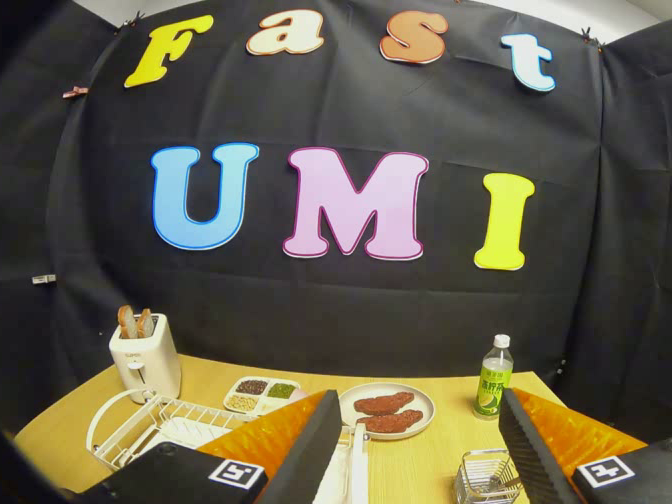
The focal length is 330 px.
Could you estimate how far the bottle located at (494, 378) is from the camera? Roughly 49.4 cm.
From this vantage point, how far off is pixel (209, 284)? Roughly 80.2 cm.
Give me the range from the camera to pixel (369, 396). Roughly 63.4 cm.
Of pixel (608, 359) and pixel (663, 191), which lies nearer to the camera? Pixel (663, 191).
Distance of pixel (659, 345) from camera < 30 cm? No.
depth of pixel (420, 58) Roughly 74.8 cm.
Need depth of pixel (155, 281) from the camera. Roughly 80.7 cm.
